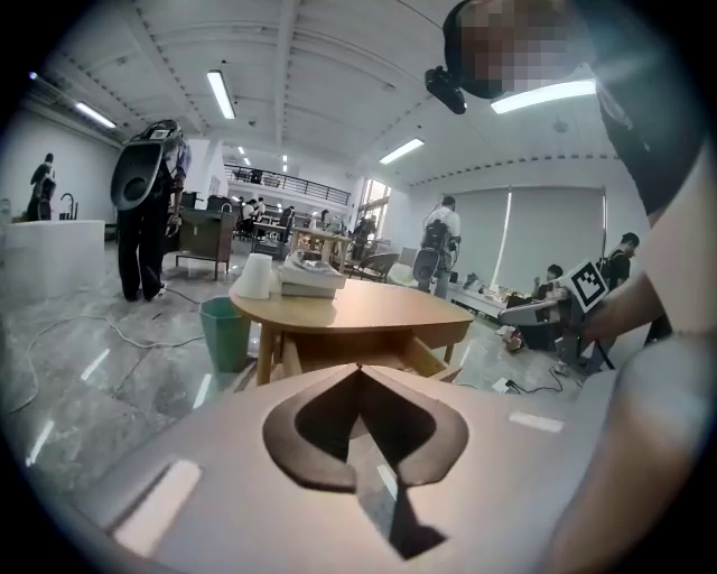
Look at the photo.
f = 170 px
What distance is the open drawer from the camera at? No need to be exact. Tell me briefly.
Estimated at 39 cm.
Depth estimate for the table located at (x=360, y=316), please. No need to be exact. Answer in a sentence.
The table located at (x=360, y=316) sits about 43 cm away.
